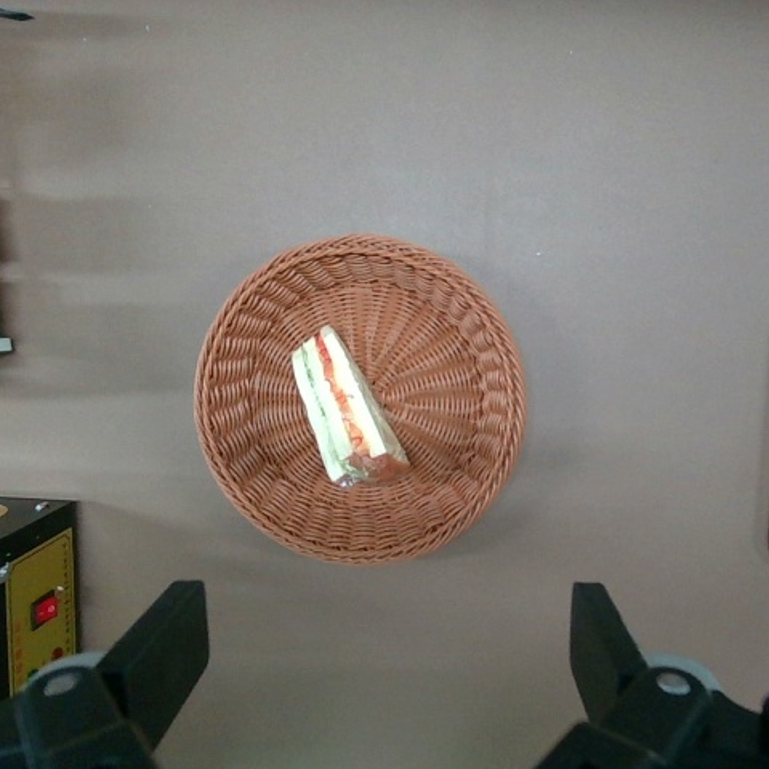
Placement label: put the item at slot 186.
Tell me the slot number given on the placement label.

Slot 186

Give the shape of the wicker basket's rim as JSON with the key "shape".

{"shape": "round"}

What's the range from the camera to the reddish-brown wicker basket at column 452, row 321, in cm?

The distance between the lens and the reddish-brown wicker basket at column 452, row 321 is 57.7 centimeters.

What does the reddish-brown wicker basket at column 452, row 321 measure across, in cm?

The reddish-brown wicker basket at column 452, row 321 measures 29.1 centimeters across.

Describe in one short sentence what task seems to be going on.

A robot gripper seems to be picking up or placing a wrapped sandwich in a wicker basket.

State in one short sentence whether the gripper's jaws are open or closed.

The gripper's jaws are open.

